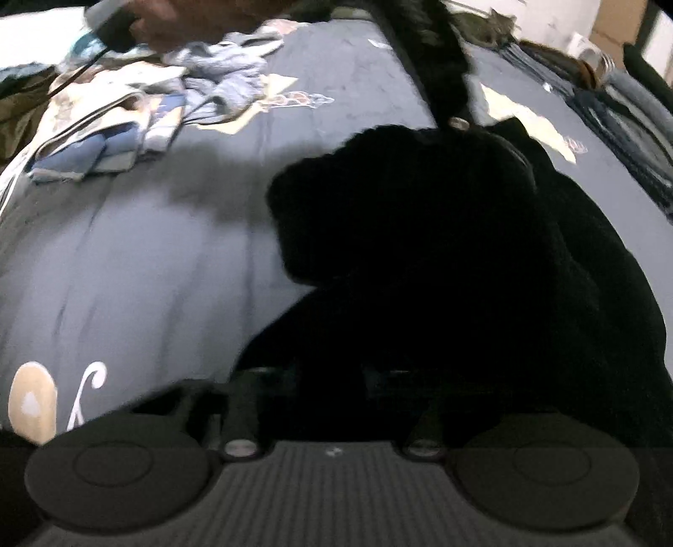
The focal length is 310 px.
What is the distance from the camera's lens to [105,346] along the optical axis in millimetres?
160

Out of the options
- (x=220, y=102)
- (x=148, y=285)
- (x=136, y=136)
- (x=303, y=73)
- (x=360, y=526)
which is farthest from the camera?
(x=303, y=73)

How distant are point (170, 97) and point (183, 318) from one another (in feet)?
0.965

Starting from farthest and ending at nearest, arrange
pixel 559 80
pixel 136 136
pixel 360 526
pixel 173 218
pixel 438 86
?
pixel 559 80 > pixel 136 136 > pixel 173 218 > pixel 438 86 > pixel 360 526

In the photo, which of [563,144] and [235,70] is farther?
[563,144]

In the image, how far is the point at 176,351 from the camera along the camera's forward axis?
167 mm

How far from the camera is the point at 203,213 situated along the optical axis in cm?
23.0

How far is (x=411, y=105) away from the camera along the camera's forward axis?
383mm

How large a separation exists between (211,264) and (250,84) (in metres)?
0.287

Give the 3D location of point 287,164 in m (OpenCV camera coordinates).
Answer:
(-0.042, -0.108, 0.273)

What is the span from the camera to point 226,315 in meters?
0.184

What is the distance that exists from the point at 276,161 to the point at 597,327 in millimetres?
312

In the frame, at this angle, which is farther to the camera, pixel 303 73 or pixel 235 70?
pixel 303 73

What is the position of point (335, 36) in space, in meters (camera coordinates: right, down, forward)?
(0.006, -0.579, 0.573)

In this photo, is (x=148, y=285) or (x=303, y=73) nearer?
(x=148, y=285)

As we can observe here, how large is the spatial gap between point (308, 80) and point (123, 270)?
1.223 ft

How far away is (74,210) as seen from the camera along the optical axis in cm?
22.1

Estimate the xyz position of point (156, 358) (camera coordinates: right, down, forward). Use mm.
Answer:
(-105, 46, 162)

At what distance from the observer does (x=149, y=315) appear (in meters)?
0.177

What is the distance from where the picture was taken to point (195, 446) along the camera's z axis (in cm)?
5.4

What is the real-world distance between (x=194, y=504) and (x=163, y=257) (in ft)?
0.654

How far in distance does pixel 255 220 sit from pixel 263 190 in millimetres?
36

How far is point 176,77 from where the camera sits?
0.295 meters
